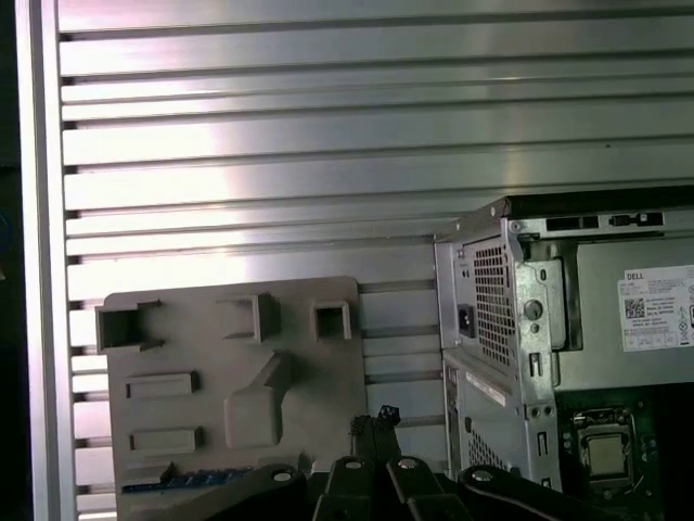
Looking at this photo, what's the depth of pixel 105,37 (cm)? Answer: Its depth is about 38.4 cm.
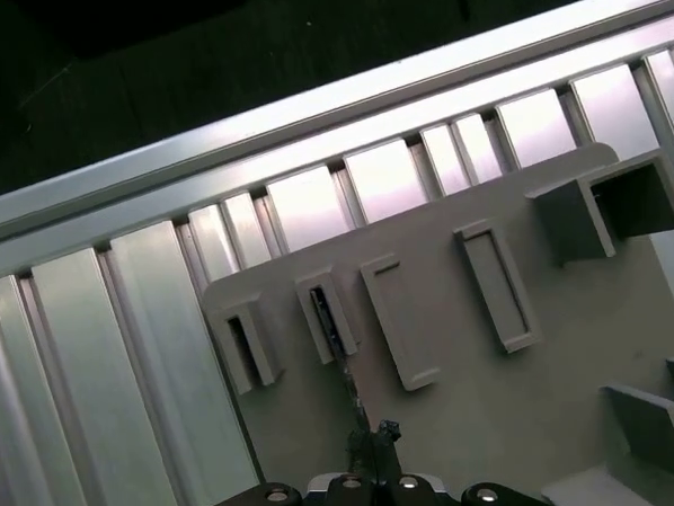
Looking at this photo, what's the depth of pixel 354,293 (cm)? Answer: Its depth is about 20.4 cm.
